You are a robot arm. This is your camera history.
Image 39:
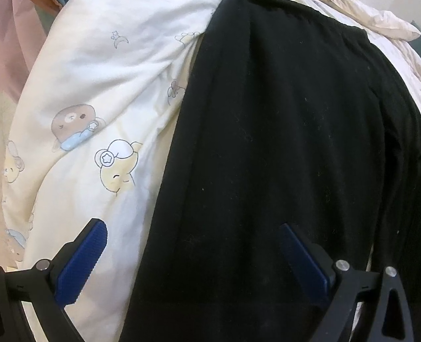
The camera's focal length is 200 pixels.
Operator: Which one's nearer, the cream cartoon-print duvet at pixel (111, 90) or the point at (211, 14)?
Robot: Looks like the cream cartoon-print duvet at pixel (111, 90).
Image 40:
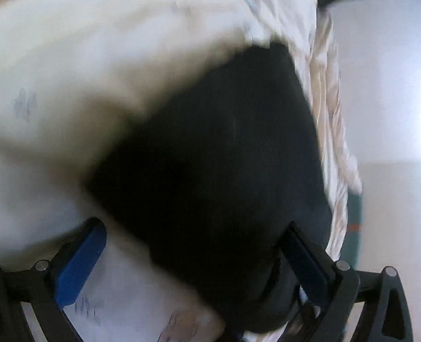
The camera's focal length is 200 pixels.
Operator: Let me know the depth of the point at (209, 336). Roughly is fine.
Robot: Close to 0.16 m.
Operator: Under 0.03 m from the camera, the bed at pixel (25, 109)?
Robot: No.
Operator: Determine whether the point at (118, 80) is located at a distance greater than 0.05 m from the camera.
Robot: Yes.
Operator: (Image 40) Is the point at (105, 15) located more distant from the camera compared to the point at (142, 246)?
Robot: No.
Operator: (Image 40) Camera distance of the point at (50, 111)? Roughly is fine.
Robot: I'd estimate 0.06 m.
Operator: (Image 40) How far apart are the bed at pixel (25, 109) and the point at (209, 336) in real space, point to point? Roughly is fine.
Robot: Around 0.24 m, point to point.
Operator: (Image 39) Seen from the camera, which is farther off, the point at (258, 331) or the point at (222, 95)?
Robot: The point at (222, 95), it's more distant.
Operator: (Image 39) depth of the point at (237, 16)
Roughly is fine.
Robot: 0.25 m or so.
